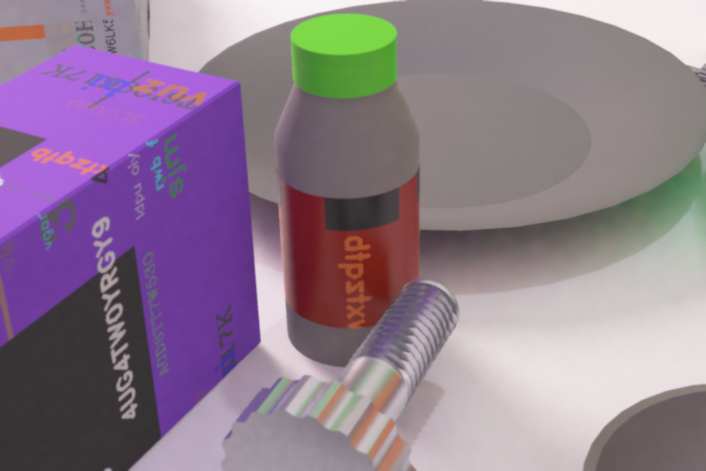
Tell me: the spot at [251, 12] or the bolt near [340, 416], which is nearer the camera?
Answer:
the bolt near [340, 416]
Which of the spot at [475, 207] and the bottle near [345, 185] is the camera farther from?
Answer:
the spot at [475, 207]
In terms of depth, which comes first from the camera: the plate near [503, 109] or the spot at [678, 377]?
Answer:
the spot at [678, 377]
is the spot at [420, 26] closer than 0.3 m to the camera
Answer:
no
